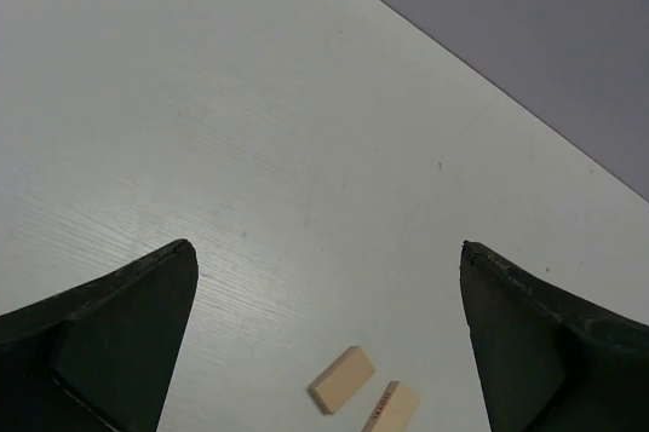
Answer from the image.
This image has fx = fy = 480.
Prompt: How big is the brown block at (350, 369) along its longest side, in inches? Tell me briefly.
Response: About 2.4 inches.

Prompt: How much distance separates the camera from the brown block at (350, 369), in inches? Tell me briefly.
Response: Close to 17.3 inches.

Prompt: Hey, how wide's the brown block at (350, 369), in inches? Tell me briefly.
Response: Something like 1.3 inches.

